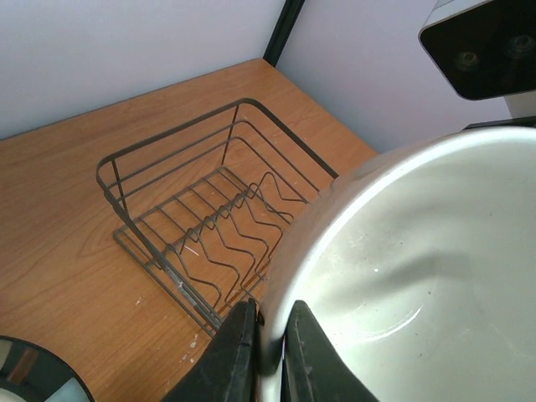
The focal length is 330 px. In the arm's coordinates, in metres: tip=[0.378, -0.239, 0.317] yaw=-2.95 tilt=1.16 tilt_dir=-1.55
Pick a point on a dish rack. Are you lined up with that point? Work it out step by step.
Dish rack: at (207, 194)
Where the gripper would land if lowered straight down: (269, 321)
Error right in the image ≈ 0.014 m (as if seen from straight overhead; perspective puts the point's pixel left of the landing spot)
Error up in the image ≈ 0.293 m
Image right, in the arm's axes = (cos(yaw), sin(yaw)) = (cos(-2.95), sin(-2.95)) = (-0.982, -0.190)
Image up, in the arm's axes = (-sin(yaw), cos(yaw)) = (0.190, -0.982)
Move = error right × image right + error up × image up = 0.014 × (-0.982, -0.190) + 0.293 × (0.190, -0.982) = (0.042, -0.290) m
New position = tip + move = (0.378, -0.239) + (0.042, -0.290) = (0.420, -0.529) m
Length of the move = √(0.042² + (-0.290)²) = 0.293 m
Lined up (within 0.02 m)? 0.293 ≥ 0.02, so no
